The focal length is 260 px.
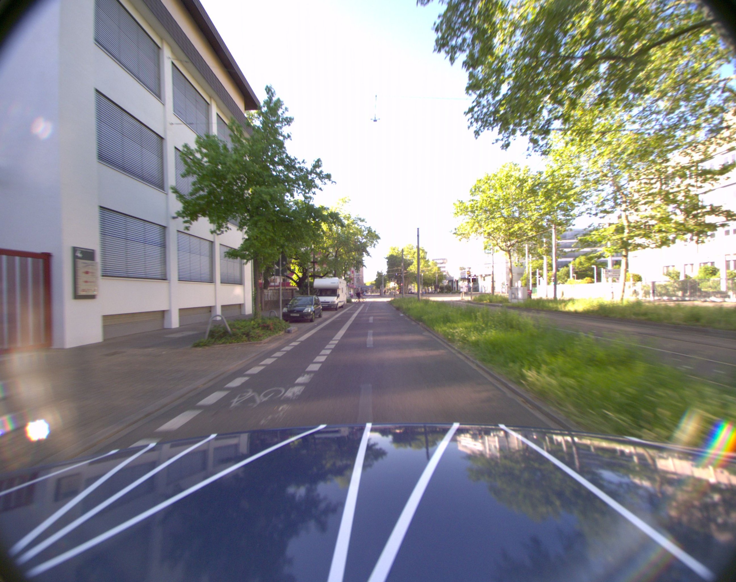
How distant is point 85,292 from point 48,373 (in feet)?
10.4

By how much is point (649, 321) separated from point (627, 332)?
6.23ft

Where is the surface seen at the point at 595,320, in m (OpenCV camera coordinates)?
(10.99, 1.31, 12.57)

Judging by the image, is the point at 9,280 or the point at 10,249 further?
the point at 10,249

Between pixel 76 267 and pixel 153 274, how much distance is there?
292 cm

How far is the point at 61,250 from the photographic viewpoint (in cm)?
713

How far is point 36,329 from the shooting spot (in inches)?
272

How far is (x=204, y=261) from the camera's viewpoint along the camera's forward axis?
13.4m

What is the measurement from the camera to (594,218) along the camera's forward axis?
1893 centimetres

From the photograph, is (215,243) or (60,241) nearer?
(60,241)

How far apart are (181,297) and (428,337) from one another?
11.0 meters

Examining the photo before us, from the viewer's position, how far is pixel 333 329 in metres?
11.8

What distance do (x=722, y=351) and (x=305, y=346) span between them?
11.1 m

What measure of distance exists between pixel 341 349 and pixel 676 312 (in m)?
14.1

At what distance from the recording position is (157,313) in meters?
10.4

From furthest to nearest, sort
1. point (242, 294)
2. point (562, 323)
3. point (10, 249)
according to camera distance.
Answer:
point (242, 294)
point (562, 323)
point (10, 249)

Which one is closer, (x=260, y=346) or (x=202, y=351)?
(x=202, y=351)

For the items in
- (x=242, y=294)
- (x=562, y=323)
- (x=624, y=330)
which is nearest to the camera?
(x=624, y=330)

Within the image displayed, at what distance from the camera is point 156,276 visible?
10.5m

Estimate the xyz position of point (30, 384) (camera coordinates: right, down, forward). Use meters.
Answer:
(-6.48, 1.73, 4.94)

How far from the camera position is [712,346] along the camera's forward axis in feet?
23.3

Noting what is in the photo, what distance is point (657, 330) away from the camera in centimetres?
962

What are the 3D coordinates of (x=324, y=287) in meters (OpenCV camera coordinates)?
(-3.95, -0.56, 22.54)
